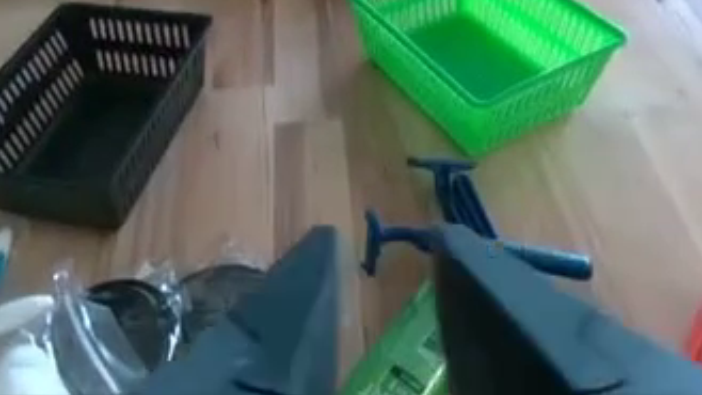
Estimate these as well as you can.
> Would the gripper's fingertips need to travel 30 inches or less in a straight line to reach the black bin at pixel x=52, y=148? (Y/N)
Y
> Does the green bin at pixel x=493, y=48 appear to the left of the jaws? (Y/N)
N
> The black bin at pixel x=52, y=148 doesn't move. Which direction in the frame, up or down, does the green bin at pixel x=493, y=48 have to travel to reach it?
down
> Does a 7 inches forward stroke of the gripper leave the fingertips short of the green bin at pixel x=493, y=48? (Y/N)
Y
